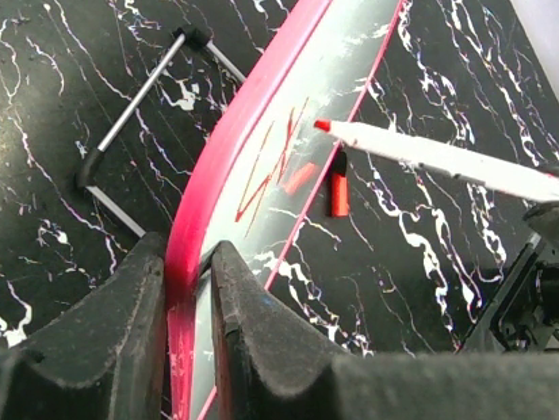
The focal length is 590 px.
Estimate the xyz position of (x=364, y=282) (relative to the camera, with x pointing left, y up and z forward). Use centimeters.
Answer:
(-6.7, -5.8, 49.2)

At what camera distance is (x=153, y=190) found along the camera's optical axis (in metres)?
0.37

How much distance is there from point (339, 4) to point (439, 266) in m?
0.44

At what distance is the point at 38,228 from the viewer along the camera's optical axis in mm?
319

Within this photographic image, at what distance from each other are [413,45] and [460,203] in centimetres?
16.4

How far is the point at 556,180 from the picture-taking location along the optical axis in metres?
0.21

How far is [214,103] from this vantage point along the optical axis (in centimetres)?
42.1

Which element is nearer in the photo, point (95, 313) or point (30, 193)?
point (95, 313)

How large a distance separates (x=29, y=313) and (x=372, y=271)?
0.941 ft

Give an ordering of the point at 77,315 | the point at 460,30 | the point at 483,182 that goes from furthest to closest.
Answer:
1. the point at 460,30
2. the point at 483,182
3. the point at 77,315

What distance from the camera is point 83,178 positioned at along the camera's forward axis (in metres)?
0.34

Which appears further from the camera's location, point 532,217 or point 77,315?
point 532,217

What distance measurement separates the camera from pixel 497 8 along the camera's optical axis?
73.3cm

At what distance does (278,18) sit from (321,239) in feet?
0.60

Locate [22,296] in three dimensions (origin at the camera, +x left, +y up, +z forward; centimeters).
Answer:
(14.1, -4.8, 30.8)

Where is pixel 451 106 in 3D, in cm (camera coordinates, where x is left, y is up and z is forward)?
(-17.4, 10.7, 62.6)

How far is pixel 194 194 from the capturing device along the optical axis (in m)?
0.11

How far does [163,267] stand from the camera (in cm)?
12.1

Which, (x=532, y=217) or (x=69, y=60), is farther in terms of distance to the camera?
(x=69, y=60)

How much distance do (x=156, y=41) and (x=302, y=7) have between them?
284 millimetres

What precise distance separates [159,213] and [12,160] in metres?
0.10

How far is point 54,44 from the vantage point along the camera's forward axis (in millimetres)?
342

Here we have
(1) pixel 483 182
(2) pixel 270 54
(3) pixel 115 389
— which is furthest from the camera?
(1) pixel 483 182
